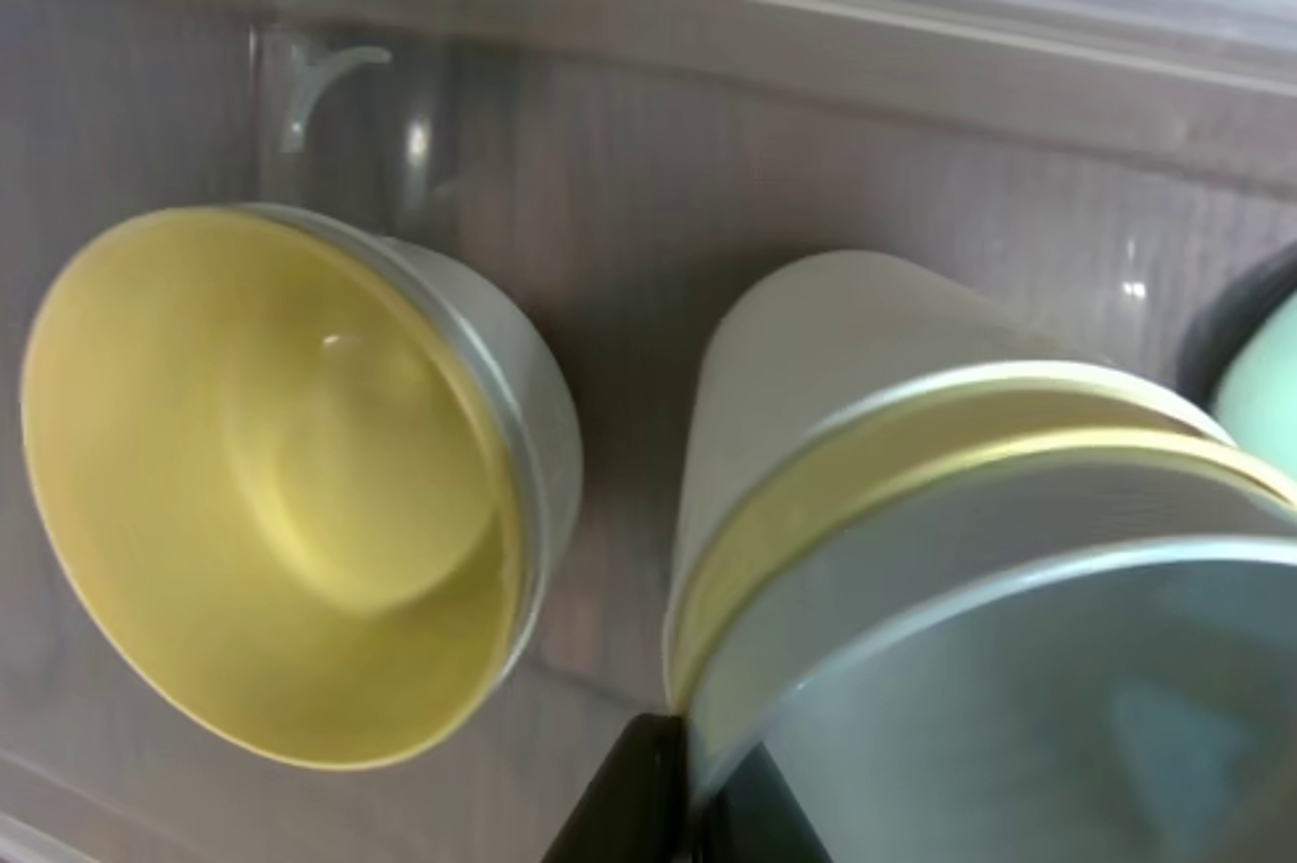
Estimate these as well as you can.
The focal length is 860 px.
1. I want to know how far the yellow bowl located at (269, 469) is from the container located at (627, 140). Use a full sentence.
From the yellow bowl located at (269, 469) to the container located at (627, 140) it is 0.13 meters.
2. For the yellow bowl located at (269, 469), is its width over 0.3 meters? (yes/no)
no
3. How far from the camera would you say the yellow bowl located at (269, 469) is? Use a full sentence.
The yellow bowl located at (269, 469) has a depth from the camera of 0.22 meters.
